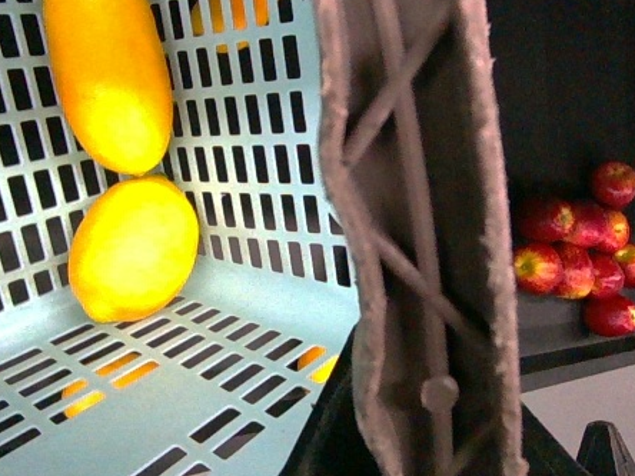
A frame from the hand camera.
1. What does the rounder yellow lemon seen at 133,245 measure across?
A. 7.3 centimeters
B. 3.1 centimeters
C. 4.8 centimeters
A
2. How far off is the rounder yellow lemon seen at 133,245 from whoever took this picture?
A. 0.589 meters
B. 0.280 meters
B
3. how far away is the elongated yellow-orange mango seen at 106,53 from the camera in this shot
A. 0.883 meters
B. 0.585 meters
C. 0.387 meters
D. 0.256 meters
D
